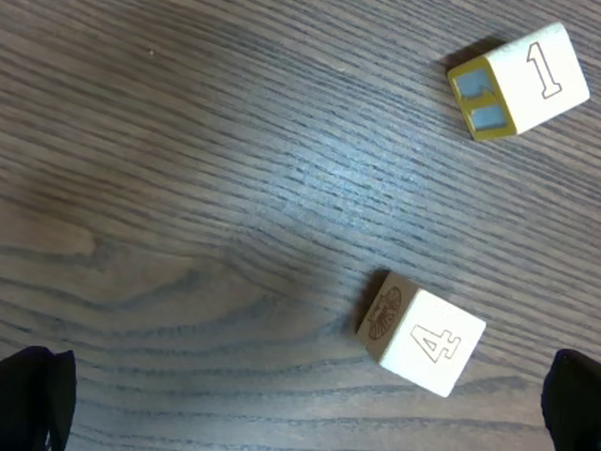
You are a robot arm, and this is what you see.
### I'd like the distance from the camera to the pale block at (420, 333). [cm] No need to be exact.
16 centimetres.

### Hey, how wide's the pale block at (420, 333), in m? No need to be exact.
0.04 metres.

